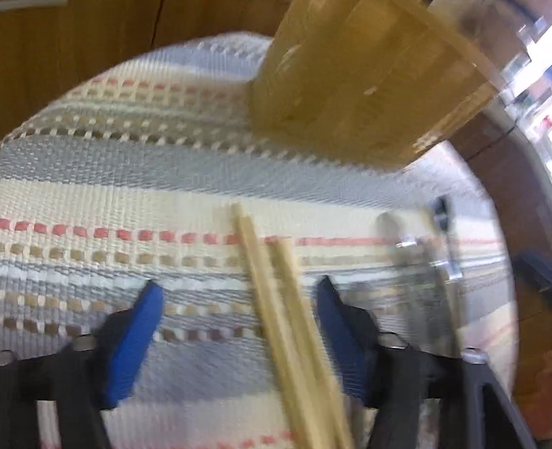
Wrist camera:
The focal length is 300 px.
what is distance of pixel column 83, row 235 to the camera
5.4 inches.
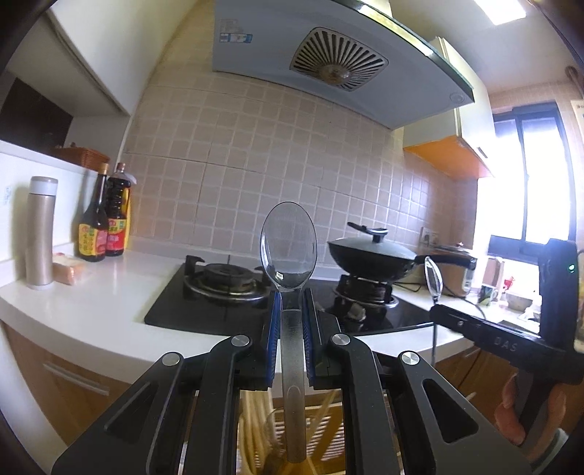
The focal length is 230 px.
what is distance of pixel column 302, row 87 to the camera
30.6 inches.
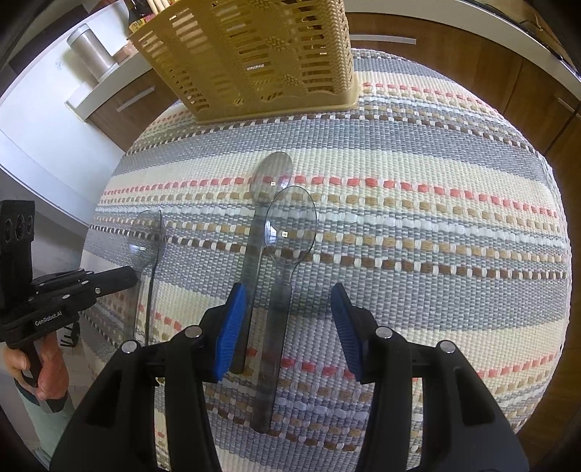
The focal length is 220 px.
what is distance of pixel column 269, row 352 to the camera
5.0 inches.
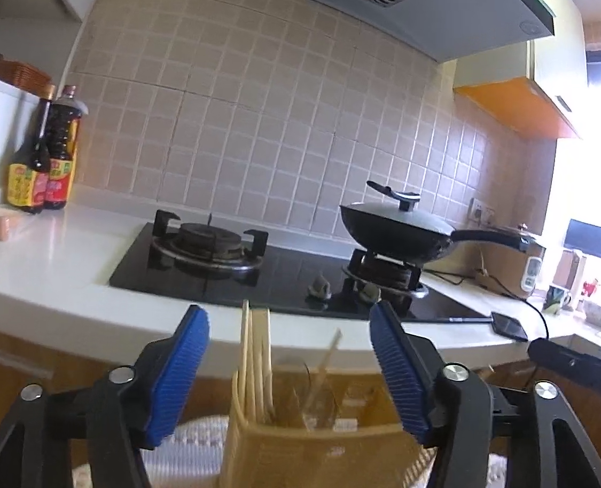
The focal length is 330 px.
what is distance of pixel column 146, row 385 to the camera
2.9 inches.
